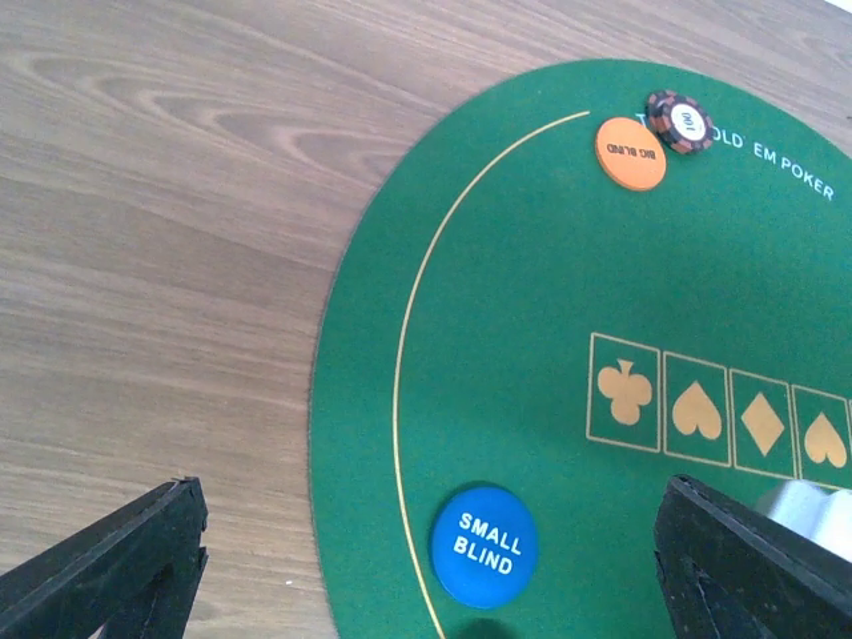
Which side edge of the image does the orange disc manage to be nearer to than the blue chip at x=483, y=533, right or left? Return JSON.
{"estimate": "right"}
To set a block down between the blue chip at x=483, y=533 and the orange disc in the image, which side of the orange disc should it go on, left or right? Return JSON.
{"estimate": "left"}
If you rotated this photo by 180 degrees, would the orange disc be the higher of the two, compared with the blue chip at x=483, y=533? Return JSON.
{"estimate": "no"}
